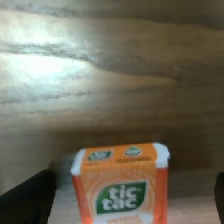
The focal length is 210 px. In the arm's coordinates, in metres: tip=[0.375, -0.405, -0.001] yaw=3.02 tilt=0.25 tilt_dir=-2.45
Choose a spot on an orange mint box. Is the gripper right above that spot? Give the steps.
Orange mint box: pixel (120, 184)
Spot straight below the gripper: (130, 185)
Gap right in the image ≈ -0.006 m
Gap up in the image ≈ 0.012 m
Image right, in the arm's axes = (cos(yaw), sin(yaw)) = (cos(3.02), sin(3.02)) = (-0.993, 0.121)
Image up, in the arm's axes = (-sin(yaw), cos(yaw)) = (-0.121, -0.993)
Move = gap right × image right + gap up × image up = -0.006 × (-0.993, 0.121) + 0.012 × (-0.121, -0.993) = (0.005, -0.013) m
New position = tip + move = (0.375, -0.405) + (0.005, -0.013) = (0.380, -0.418) m
Length of the move = √(0.005² + (-0.013)²) = 0.014 m
Lined up (within 0.02 m)? 0.014 < 0.02, so yes
